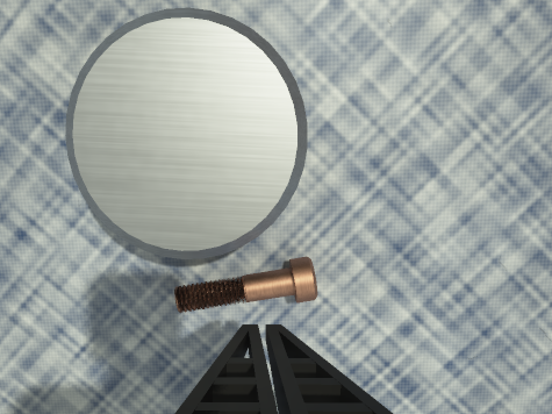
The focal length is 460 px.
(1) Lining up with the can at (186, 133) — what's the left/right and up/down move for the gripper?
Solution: Left: 2.4 cm; up: 5.9 cm
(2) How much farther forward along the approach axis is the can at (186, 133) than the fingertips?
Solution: About 3.2 cm
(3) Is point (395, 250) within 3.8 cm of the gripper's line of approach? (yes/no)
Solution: No
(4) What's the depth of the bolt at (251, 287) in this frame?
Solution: About 18.8 cm
